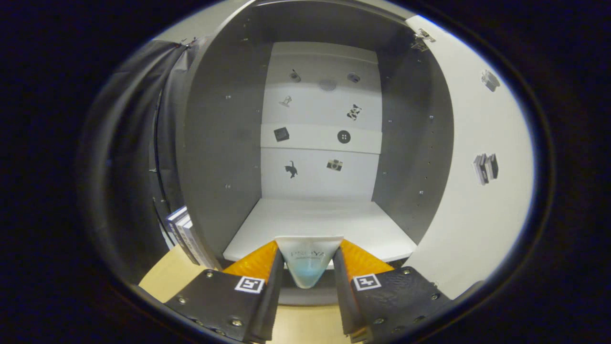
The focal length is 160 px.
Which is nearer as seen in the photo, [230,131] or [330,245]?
[330,245]

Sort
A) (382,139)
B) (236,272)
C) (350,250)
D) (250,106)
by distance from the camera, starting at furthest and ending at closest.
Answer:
1. (382,139)
2. (250,106)
3. (350,250)
4. (236,272)

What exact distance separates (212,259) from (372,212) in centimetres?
37.5

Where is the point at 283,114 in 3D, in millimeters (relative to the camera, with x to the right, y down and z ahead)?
(-71, -202, 395)

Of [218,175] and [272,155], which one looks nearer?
[218,175]

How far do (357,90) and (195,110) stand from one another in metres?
0.426

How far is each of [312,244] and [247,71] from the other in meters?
0.367

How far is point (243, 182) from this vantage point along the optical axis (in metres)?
0.309

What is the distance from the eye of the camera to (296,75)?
36.5 cm

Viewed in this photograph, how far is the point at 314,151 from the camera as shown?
1.389 ft

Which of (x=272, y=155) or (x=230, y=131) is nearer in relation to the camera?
(x=230, y=131)

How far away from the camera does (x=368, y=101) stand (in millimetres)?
390

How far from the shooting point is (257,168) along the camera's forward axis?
15.71 inches

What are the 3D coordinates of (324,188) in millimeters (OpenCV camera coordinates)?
(44, 32, 450)

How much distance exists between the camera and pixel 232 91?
20.8 centimetres

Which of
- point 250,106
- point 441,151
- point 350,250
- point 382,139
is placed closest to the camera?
point 350,250

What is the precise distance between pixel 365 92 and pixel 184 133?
46.6 cm

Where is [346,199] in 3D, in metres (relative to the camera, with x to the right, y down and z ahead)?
(0.114, 0.076, 0.461)

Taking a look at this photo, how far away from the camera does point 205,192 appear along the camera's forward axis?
17.8 centimetres

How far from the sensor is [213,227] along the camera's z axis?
0.190 m

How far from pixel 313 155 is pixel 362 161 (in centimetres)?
14.5

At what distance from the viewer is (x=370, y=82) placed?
1.223ft

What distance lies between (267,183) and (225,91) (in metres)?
0.311
